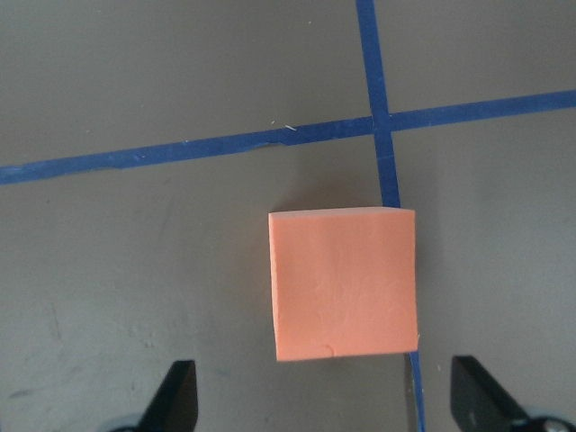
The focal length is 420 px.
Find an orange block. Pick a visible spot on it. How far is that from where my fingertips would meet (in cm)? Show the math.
Where the fingertips would meet: at (321, 367), depth ≈ 16.0 cm
Orange block: at (343, 261), depth ≈ 17.2 cm
Forward = object depth - fingertip depth = 17.2 - 16.0 = 1.2 cm
Right of the fingertips ≈ 1.0 cm
Down from the fingertips ≈ -4.0 cm
Total distance = √(forward² + right² + down²) = √(1.2² + 1.0² + (-4.0)²) = 4.3 cm
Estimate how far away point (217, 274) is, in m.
0.230
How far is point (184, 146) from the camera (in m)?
0.225
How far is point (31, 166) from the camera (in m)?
0.222
